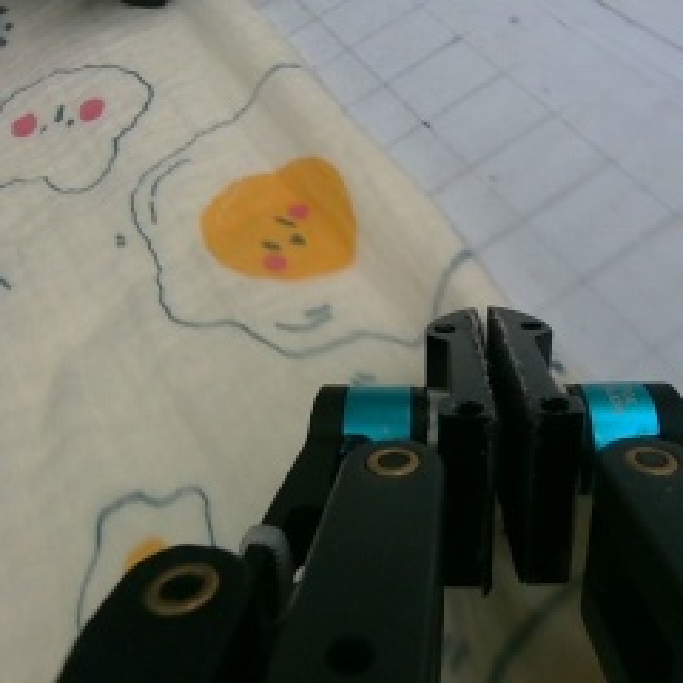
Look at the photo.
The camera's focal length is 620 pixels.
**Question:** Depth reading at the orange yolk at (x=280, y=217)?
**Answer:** approx. 14.4 centimetres

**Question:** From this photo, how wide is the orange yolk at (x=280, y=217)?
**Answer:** approx. 3.3 centimetres

